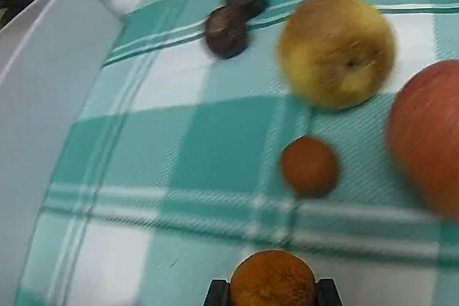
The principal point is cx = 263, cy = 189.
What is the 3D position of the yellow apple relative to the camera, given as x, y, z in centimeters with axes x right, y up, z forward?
(3.2, 7.2, 16.0)
